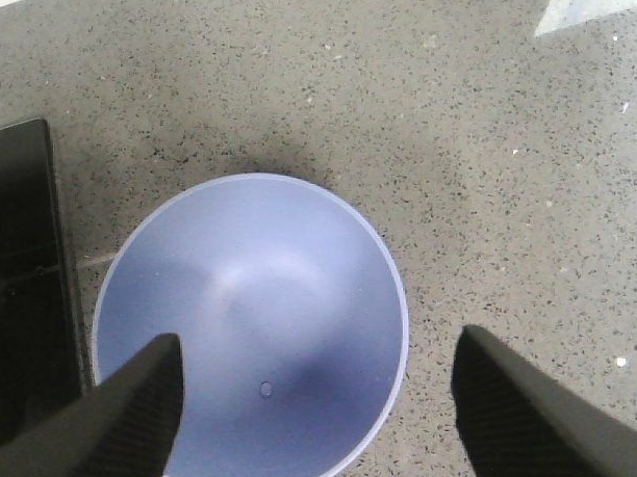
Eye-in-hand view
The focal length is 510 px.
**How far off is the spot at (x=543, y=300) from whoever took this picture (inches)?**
Close to 11.6 in.

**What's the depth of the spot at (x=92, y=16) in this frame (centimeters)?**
Maybe 38.5 cm.

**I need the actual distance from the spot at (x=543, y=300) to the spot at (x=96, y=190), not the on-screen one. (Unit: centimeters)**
Somewhere around 29.4 cm.

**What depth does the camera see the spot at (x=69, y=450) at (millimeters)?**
The depth is 71 mm.

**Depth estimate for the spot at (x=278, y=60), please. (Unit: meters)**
The depth is 0.356 m.

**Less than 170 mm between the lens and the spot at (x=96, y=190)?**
Nope.

